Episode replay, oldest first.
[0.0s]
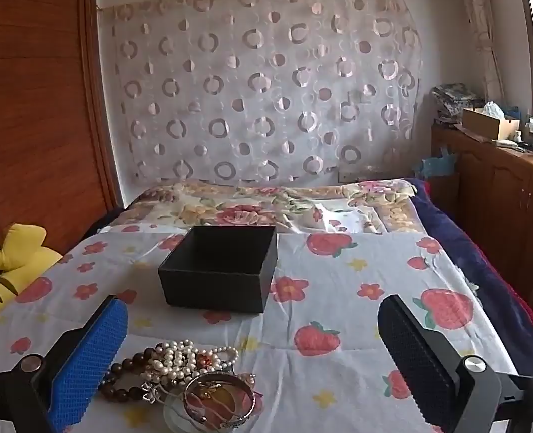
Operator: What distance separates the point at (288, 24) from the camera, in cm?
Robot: Close to 183.0 centimetres.
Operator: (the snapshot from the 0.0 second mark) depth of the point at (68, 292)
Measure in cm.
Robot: Depth: 39.9 centimetres.
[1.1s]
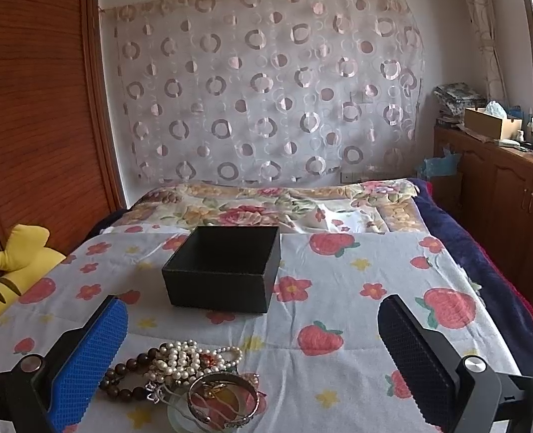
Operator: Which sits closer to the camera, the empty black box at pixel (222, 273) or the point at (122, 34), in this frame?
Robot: That's the empty black box at pixel (222, 273).
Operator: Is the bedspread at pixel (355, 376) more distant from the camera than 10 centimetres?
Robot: Yes
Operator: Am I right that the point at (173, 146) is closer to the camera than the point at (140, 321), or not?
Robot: No
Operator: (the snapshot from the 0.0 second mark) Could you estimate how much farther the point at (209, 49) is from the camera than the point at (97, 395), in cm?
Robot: Looks like 169.7 centimetres.
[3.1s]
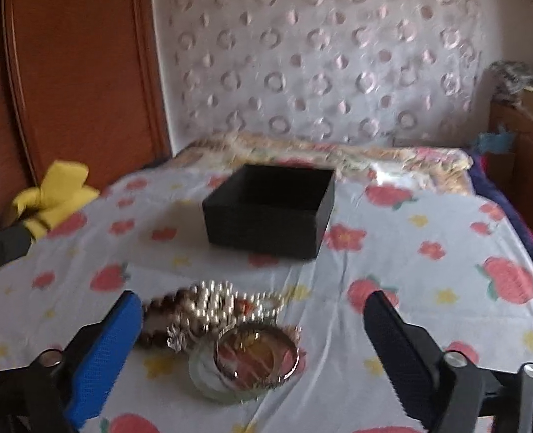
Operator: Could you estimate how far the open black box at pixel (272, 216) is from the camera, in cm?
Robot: Roughly 30.9 centimetres from the viewpoint.
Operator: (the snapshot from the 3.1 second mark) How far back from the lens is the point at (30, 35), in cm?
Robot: Its depth is about 61.7 centimetres.
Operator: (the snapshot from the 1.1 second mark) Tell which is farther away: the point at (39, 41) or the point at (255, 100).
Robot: The point at (255, 100), it's more distant.
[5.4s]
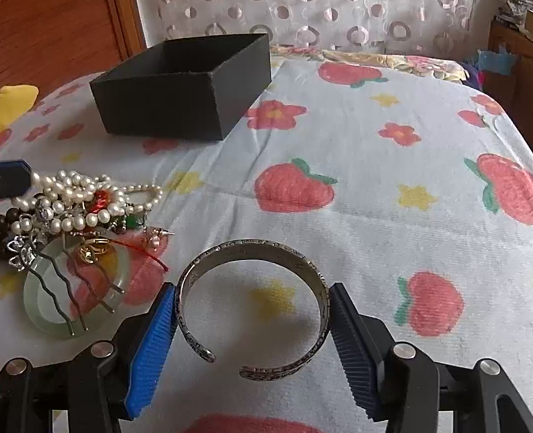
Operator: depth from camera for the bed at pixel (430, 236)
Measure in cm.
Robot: Depth: 15.3 centimetres.
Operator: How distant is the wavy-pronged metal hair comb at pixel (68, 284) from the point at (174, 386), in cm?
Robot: ~8.8 centimetres
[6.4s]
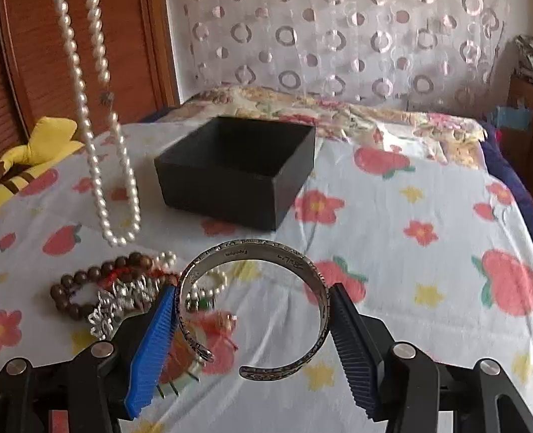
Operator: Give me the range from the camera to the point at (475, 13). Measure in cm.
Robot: Close to 128.2 centimetres.
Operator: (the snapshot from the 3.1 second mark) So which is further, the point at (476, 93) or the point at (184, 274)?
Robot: I think the point at (476, 93).
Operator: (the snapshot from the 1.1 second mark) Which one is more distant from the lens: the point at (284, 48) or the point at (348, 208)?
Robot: I think the point at (284, 48).
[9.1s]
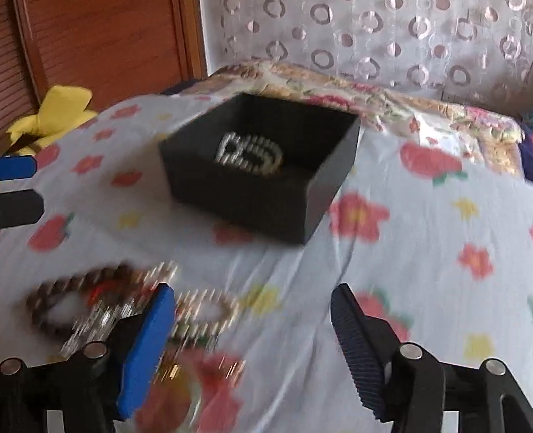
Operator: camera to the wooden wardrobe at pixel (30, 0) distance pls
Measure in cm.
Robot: Somewhere near 50.0 centimetres.
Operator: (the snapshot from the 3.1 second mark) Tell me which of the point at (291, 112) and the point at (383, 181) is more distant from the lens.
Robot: It would be the point at (291, 112).
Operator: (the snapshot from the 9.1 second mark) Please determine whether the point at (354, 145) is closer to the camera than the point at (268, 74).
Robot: Yes
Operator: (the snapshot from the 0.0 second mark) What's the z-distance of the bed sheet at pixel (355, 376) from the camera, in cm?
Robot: Its depth is about 25.7 centimetres.
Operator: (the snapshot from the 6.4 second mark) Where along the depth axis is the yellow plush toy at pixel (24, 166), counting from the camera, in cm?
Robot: Maybe 61.8 centimetres.
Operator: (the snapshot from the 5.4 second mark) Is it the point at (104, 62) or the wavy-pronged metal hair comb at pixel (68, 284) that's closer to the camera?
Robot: Pretty sure it's the wavy-pronged metal hair comb at pixel (68, 284).
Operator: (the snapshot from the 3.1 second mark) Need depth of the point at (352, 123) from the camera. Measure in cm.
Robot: Depth: 206.3 centimetres.
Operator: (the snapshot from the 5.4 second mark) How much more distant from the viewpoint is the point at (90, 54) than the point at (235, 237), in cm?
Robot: Close to 80.7 centimetres.
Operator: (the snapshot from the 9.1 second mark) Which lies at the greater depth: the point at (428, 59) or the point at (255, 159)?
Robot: The point at (428, 59) is farther.
